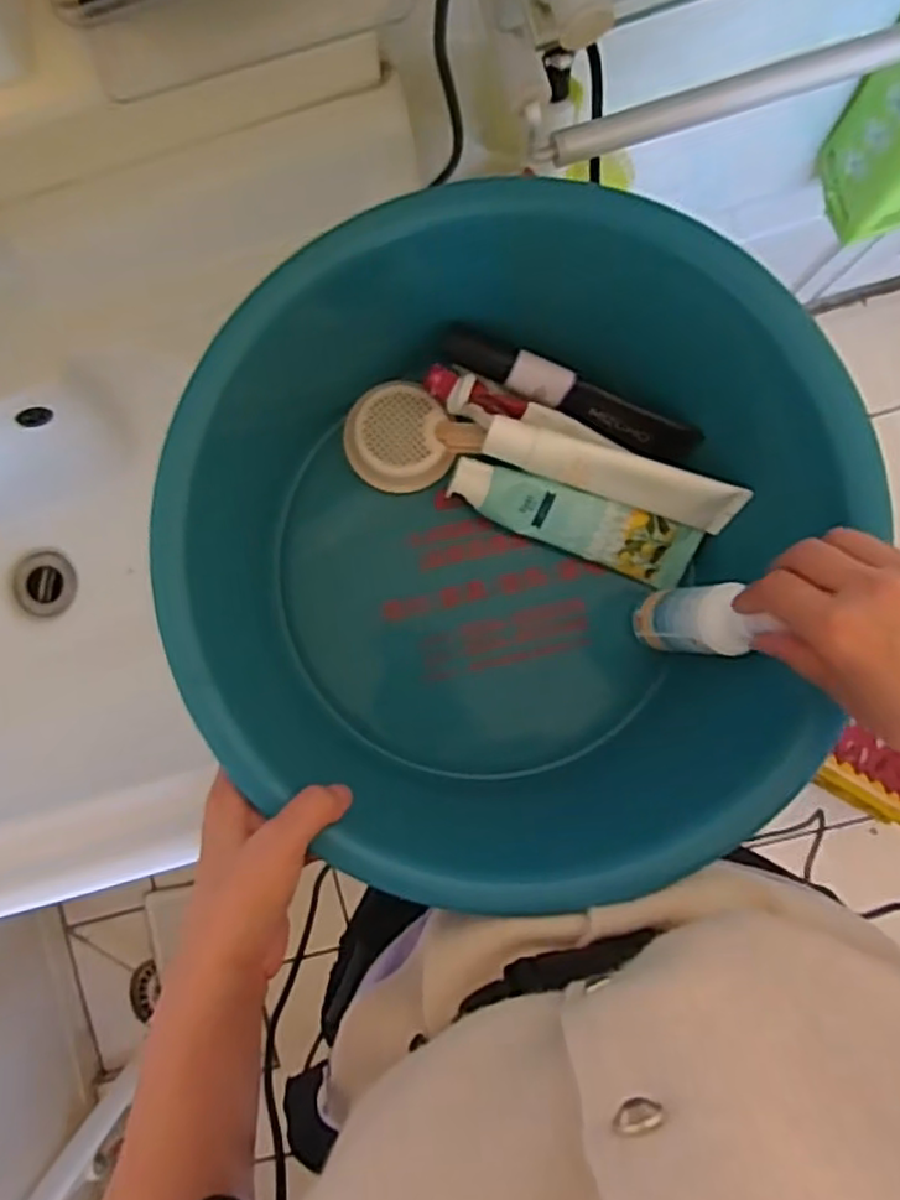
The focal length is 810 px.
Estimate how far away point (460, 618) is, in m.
0.406
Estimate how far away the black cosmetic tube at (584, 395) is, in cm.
51.1
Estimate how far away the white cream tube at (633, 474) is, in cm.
50.5
